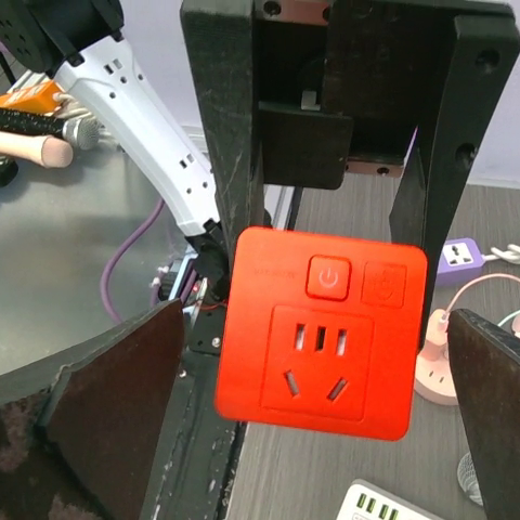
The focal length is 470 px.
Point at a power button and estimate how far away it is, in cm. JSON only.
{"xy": [328, 271], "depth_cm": 14.3}
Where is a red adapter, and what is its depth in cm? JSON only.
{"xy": [325, 302], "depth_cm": 14.4}
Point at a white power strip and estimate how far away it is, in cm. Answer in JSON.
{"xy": [366, 498], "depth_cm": 43.4}
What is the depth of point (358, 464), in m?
0.492
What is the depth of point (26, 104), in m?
0.766
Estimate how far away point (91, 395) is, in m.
0.091
